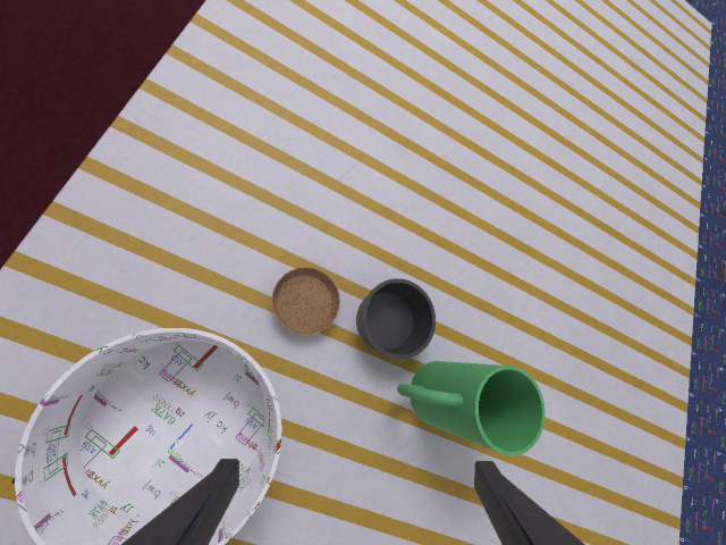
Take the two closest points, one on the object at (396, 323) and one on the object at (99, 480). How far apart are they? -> Roughly 0.10 metres
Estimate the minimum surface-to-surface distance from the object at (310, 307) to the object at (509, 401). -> Roughly 0.09 metres
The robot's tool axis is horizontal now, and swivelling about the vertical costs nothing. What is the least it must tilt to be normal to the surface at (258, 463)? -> Roughly 6 degrees
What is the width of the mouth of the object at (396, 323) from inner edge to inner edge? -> Roughly 0.07 metres
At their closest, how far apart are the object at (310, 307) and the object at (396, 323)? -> Roughly 0.02 metres
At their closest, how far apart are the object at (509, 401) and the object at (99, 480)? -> Roughly 0.10 metres
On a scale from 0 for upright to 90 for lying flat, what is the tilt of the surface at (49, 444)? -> Roughly 3 degrees
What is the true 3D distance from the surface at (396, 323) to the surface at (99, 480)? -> Roughly 0.28 metres
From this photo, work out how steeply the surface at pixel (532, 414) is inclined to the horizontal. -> Roughly 90 degrees
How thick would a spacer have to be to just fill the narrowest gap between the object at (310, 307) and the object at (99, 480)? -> Roughly 0.04 metres
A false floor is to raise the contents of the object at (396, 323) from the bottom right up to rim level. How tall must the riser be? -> Roughly 0.03 metres
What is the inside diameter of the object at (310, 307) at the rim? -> Roughly 0.06 metres
